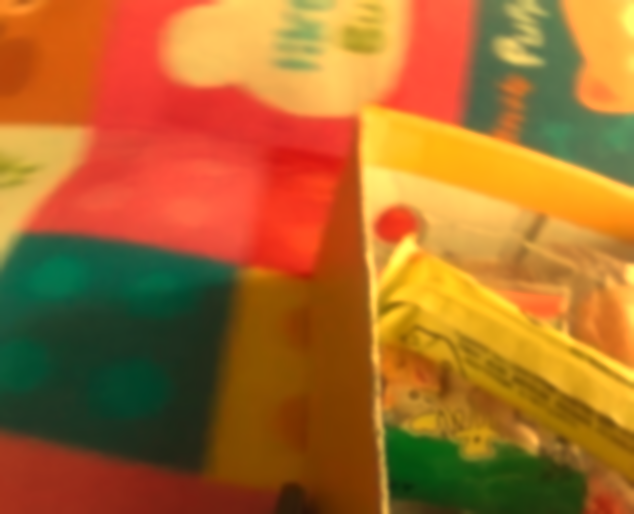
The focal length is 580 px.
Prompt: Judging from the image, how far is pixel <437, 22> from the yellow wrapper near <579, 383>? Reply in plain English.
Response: Going straight from pixel <437, 22> to the yellow wrapper near <579, 383> covers 24.8 centimetres.

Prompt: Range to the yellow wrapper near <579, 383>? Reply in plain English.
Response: The camera sees the yellow wrapper near <579, 383> at a depth of 12.8 centimetres.

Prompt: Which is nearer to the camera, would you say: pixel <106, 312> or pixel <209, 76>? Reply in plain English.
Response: Of pixel <106, 312> and pixel <209, 76>, the shallower in depth is pixel <106, 312>.

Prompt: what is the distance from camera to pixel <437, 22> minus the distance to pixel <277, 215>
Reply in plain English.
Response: Relative to pixel <277, 215>, pixel <437, 22> is further back by 4.3 centimetres.

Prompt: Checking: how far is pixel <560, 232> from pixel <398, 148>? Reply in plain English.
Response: A straight line from pixel <560, 232> to pixel <398, 148> would be 7.2 centimetres long.

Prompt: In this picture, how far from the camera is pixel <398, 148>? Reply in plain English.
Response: In this image, the depth of pixel <398, 148> is roughly 20.9 centimetres.

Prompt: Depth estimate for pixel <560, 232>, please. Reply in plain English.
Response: The camera is separated from pixel <560, 232> by 21.5 centimetres.

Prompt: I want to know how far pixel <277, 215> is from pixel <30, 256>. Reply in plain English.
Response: The Euclidean distance from pixel <277, 215> to pixel <30, 256> measures 11.2 centimetres.

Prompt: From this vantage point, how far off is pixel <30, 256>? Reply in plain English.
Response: Looking through the camera, pixel <30, 256> is about 21.9 centimetres away.

